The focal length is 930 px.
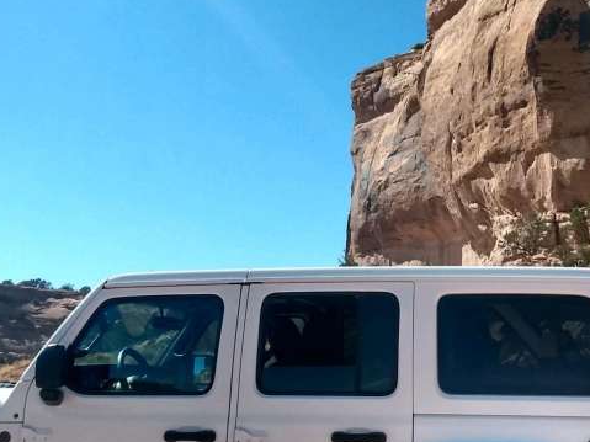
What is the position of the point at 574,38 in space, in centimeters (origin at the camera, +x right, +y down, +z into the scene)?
(1208, -789, 3979)

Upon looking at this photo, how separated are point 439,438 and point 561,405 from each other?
56 centimetres

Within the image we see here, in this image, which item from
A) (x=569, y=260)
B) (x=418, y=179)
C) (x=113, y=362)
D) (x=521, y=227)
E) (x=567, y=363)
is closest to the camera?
(x=567, y=363)

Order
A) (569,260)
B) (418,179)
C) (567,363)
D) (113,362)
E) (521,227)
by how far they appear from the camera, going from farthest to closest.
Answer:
(418,179), (521,227), (569,260), (113,362), (567,363)

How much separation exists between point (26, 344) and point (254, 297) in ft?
226

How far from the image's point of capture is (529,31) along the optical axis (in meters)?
40.7

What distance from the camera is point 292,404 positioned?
4352mm

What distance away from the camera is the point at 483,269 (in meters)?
4.51

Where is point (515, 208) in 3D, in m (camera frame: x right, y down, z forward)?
(10.08, -0.58, 42.03)

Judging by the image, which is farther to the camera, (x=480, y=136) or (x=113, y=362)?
(x=480, y=136)

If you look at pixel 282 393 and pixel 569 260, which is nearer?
pixel 282 393

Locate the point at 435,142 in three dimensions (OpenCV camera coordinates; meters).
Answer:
(7.24, -4.05, 47.86)

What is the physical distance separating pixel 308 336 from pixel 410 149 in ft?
156

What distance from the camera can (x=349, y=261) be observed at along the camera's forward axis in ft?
177

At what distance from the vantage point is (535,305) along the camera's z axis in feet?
14.0

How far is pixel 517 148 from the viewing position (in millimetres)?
40726

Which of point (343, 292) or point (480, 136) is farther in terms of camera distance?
point (480, 136)

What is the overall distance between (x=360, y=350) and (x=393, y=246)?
48383mm

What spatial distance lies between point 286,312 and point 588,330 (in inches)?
57.2

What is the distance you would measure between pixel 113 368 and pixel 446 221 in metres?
44.9

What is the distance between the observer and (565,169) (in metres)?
38.7

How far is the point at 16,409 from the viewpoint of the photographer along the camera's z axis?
4.79 metres

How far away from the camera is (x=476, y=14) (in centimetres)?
4599
